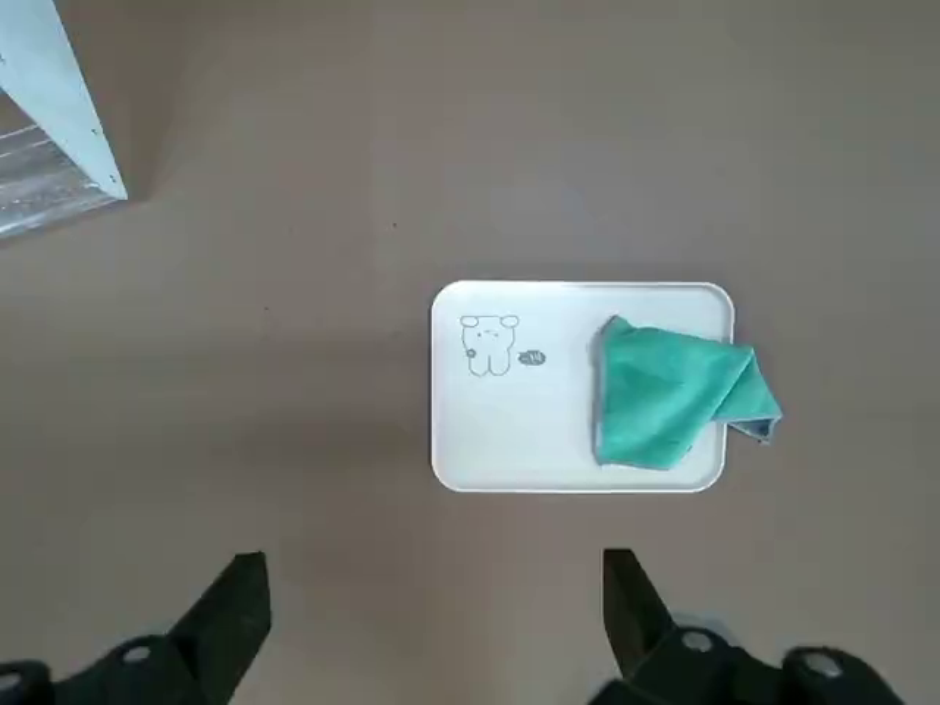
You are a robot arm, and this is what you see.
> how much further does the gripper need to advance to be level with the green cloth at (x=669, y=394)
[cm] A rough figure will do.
It's 40 centimetres.
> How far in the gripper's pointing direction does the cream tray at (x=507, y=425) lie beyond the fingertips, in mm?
436 millimetres from the fingertips.
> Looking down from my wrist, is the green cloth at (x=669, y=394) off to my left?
No
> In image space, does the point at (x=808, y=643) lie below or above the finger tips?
The point at (x=808, y=643) appears below the finger tips in the image.
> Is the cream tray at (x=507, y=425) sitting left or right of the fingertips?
Looks like right.
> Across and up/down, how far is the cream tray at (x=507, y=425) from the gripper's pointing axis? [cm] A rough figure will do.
Shift 4 centimetres to the right and 7 centimetres down.
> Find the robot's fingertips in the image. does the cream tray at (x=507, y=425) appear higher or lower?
In the image, the cream tray at (x=507, y=425) appears higher than the robot's fingertips.
